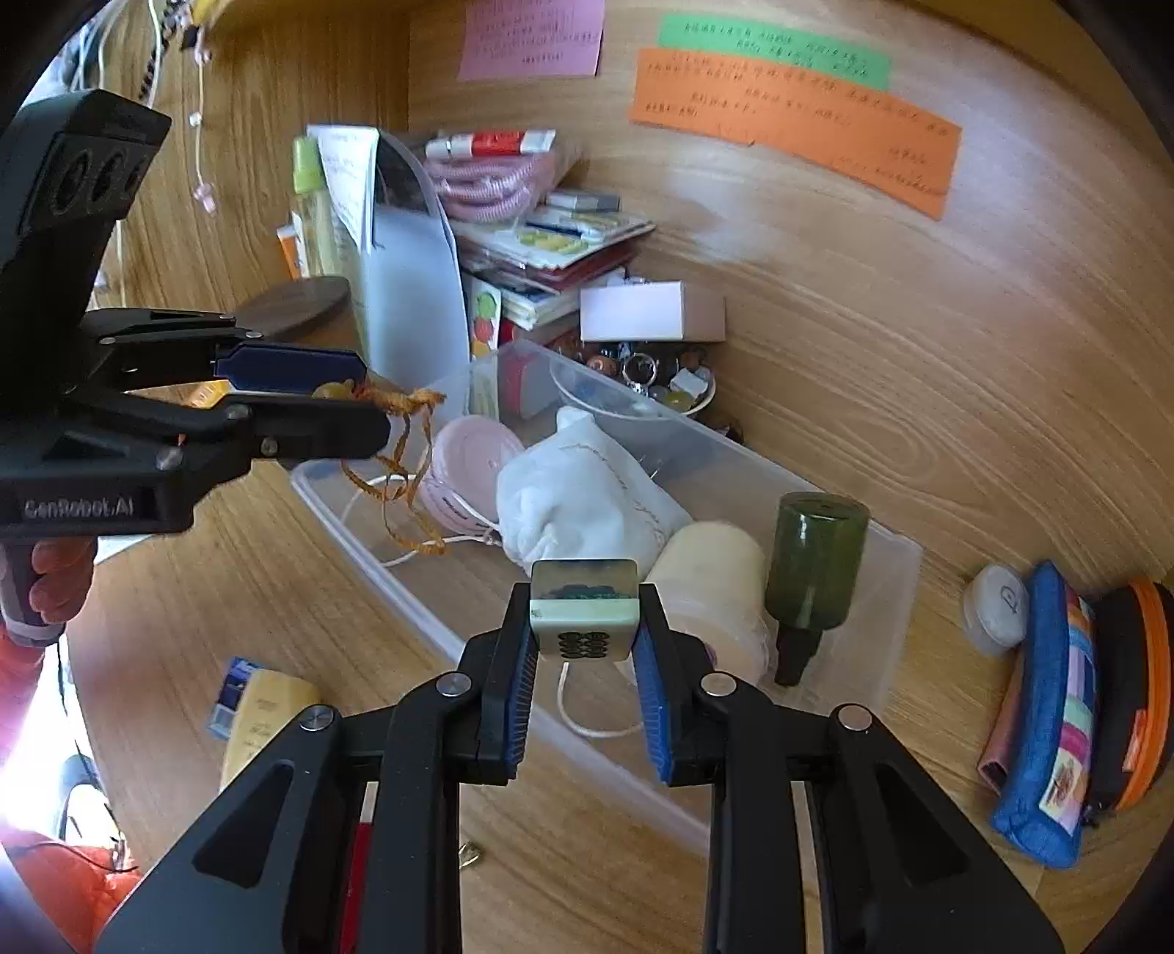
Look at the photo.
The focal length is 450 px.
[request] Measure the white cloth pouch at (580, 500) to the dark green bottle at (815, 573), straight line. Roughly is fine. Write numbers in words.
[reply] Eleven centimetres
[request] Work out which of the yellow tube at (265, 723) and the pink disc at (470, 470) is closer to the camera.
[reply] The yellow tube
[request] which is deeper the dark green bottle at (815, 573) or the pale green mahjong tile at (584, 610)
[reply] The dark green bottle
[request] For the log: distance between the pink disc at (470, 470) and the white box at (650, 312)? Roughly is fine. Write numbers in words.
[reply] Thirteen centimetres
